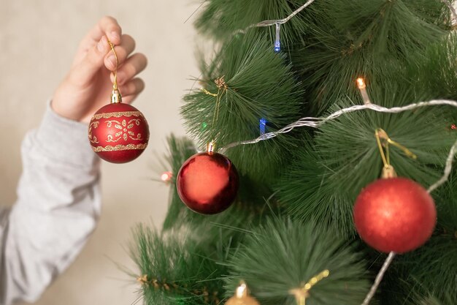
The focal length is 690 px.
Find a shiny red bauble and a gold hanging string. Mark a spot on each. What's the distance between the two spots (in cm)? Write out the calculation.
Shiny red bauble: at (395, 215), depth ≈ 49.9 cm
Gold hanging string: at (115, 68), depth ≈ 75.0 cm
Difference in the image plane ≈ 27.7 cm
Depth difference = 75.0 - 49.9 = 25.1 cm
Distance = √(difference in the image plane² + depth difference²) = √(27.7² + 25.1²) = 37.4 cm
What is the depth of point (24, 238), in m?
1.03
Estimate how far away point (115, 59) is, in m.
0.75
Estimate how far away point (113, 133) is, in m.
0.65
